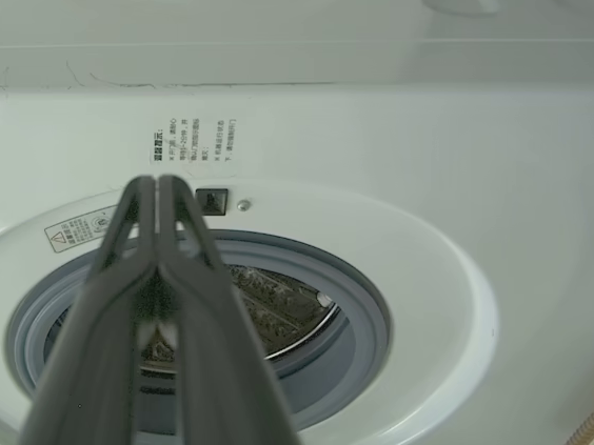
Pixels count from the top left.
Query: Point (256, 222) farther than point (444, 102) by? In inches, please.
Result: 2.5 inches farther.
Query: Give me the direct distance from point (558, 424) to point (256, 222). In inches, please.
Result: About 17.4 inches apart.
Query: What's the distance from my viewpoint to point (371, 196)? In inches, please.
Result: It's 13.7 inches away.
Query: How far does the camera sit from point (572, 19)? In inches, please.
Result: Close to 16.0 inches.
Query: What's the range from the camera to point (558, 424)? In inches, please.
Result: About 25.2 inches.
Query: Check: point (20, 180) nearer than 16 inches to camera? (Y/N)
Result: Y
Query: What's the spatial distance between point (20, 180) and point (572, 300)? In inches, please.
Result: About 16.7 inches.
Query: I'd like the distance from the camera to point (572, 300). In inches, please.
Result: 18.7 inches or so.
